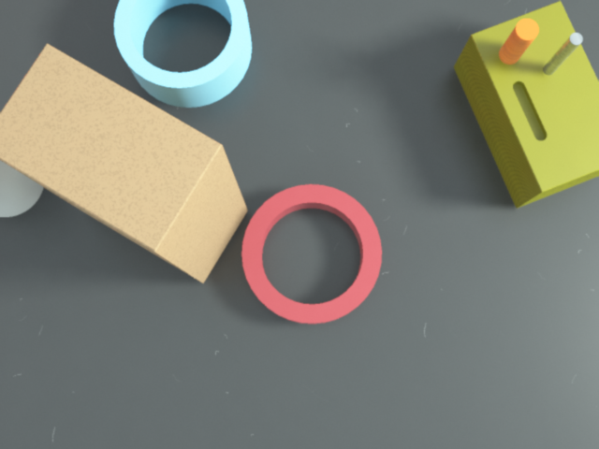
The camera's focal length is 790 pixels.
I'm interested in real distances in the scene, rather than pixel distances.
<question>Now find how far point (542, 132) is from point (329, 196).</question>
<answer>around 15.9 cm</answer>
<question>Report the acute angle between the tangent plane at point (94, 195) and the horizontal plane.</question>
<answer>around 0°</answer>
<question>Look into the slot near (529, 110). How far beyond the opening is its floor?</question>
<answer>around 0.6 cm</answer>
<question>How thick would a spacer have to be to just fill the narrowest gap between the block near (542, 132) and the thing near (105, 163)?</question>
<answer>around 19.4 cm</answer>
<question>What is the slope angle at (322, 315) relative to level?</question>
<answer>around 0°</answer>
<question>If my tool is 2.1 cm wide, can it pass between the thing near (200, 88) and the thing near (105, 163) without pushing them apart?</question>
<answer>yes</answer>
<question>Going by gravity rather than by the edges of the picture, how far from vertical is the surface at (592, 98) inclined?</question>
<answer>around 90°</answer>
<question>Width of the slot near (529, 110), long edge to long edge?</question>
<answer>around 0.9 cm</answer>
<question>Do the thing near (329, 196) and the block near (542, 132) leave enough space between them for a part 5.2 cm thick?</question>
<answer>yes</answer>
